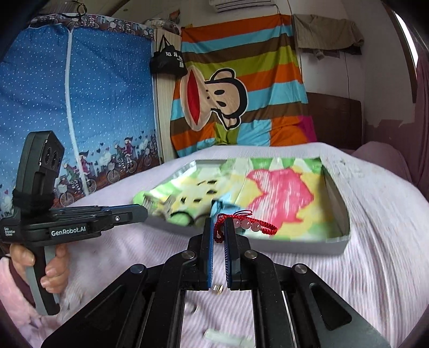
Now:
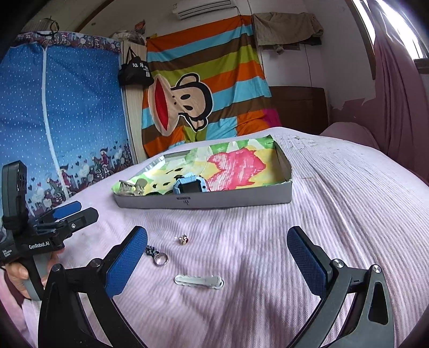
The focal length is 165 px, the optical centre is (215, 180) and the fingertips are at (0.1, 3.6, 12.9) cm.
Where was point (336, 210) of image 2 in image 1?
[383, 274]
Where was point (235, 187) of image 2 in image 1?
[281, 224]
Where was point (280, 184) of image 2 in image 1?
[340, 241]
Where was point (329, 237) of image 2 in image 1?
[372, 308]
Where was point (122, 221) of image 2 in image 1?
[142, 244]
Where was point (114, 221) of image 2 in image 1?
[133, 242]
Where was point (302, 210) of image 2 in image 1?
[352, 268]
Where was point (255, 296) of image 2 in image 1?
out of view
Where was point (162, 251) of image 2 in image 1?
[190, 297]
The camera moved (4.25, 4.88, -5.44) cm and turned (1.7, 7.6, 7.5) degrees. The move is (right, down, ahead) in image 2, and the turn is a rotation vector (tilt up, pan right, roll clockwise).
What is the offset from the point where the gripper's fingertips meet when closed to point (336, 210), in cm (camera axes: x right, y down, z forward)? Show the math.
In image 1: (383, 274)
Lens distortion: too large to triangulate
Depth by eye ≈ 16.1 cm
Right of the camera ≈ 15.0 cm
Down from the camera ≈ 3.7 cm
Offset = (right, down, depth) - fingertips = (15.0, 3.7, 16.1) - (0.1, 3.6, 12.9) = (14.9, 0.1, 3.2) cm
Would the fingertips close on that exact spot? no
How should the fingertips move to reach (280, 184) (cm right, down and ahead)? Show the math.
In image 1: (340, 241)
Lens distortion: too large to triangulate
Depth by eye ≈ 20.9 cm
Right of the camera ≈ 8.7 cm
Down from the camera ≈ 0.6 cm
Offset = (right, down, depth) - fingertips = (8.7, 0.6, 20.9) - (0.1, 3.6, 12.9) = (8.6, -3.0, 8.0) cm
Would the fingertips close on that exact spot? no
